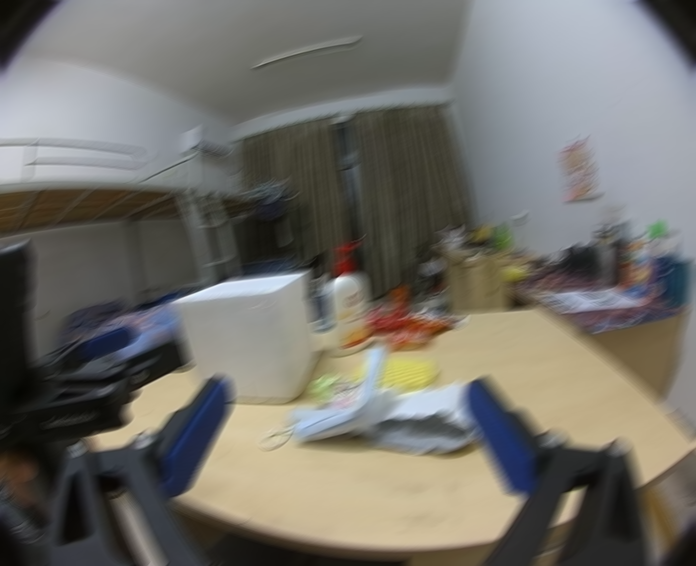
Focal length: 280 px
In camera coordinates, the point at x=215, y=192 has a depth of 2.2 m.
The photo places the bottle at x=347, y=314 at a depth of 0.5 m.
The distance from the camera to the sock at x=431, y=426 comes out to 0.3 m.
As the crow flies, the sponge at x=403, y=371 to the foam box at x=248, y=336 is 0.2 m.
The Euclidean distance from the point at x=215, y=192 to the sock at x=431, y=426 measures 2.5 m.
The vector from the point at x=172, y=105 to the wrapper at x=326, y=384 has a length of 4.0 m.
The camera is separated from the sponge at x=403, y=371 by 0.4 m.
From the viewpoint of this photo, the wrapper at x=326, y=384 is 0.3 m away.
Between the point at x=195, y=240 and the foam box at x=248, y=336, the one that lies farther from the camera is the point at x=195, y=240.
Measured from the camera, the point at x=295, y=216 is 3.8 m away.
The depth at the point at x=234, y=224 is 4.1 m.
